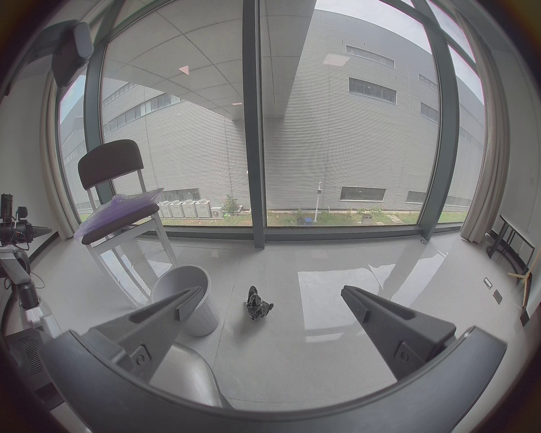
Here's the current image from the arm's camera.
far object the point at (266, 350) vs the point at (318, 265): the point at (318, 265)
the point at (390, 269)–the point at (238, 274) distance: 903 millimetres
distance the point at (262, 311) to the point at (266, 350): 158 millimetres
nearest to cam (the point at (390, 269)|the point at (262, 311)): the point at (262, 311)
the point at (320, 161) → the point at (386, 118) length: 538 millimetres
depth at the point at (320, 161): 831 millimetres
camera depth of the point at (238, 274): 765 millimetres
